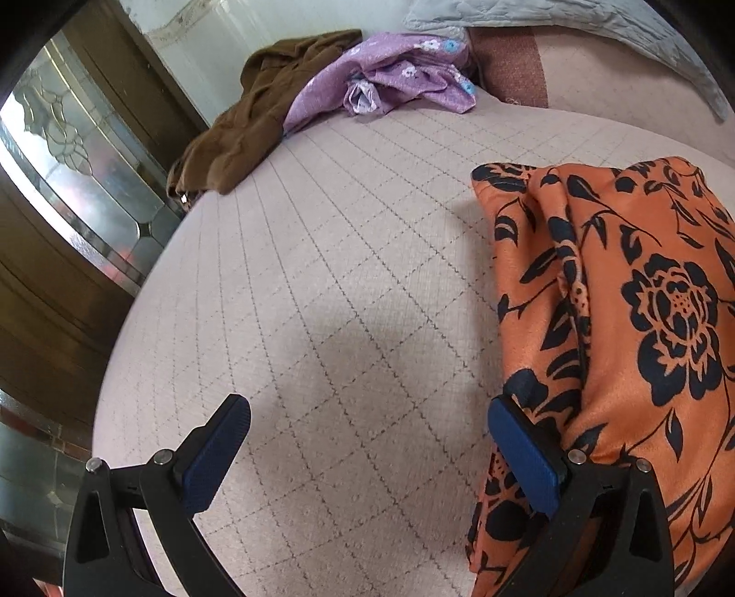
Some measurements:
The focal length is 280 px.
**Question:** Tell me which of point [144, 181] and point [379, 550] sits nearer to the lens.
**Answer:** Point [379, 550]

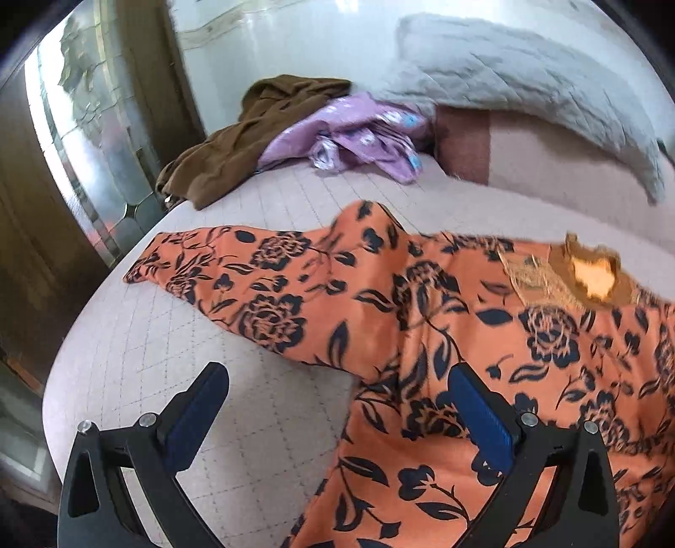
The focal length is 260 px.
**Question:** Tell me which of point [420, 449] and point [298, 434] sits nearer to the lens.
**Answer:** Point [420, 449]

